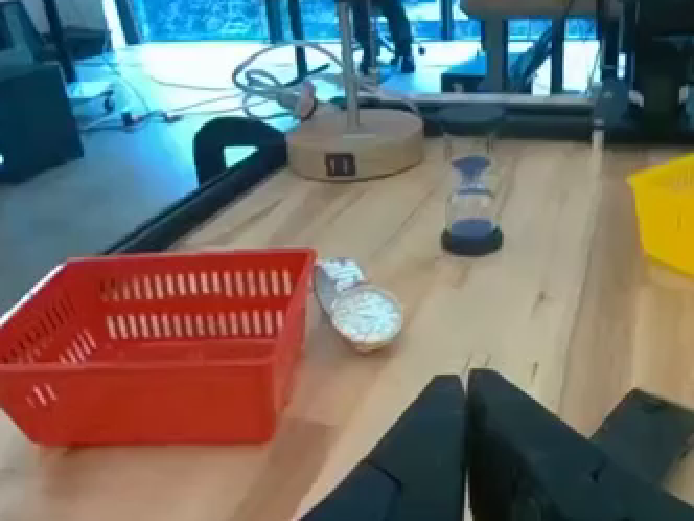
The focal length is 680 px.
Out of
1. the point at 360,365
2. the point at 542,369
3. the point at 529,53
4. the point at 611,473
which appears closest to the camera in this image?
the point at 611,473

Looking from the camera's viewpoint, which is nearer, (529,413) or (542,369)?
(529,413)

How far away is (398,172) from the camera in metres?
0.657

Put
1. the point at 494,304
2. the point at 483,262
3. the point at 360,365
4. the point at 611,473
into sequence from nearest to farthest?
the point at 611,473
the point at 360,365
the point at 494,304
the point at 483,262

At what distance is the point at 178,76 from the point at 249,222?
14.226 feet

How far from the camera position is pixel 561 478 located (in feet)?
0.220

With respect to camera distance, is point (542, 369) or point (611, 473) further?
point (542, 369)

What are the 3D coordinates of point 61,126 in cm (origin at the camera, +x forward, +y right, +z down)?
(374.3, -150.1, -70.6)

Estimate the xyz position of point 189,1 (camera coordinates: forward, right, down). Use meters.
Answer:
(5.033, -1.122, -1.864)

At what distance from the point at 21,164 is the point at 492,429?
3932 mm

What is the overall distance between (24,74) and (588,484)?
394.7 cm

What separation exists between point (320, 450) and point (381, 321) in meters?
0.090

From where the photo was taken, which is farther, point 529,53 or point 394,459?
point 529,53

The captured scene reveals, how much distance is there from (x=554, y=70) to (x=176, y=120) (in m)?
2.399

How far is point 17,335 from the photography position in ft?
1.193

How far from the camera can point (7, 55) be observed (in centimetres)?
368.8

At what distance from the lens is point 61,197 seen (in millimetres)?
3306

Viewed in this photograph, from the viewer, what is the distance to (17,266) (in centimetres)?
265.5

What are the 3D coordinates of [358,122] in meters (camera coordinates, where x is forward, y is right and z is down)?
(0.687, 0.013, -0.138)

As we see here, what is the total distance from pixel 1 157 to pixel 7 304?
1.422m

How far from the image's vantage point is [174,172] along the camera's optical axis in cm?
346.0

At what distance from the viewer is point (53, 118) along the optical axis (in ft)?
12.146

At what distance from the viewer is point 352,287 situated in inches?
15.84
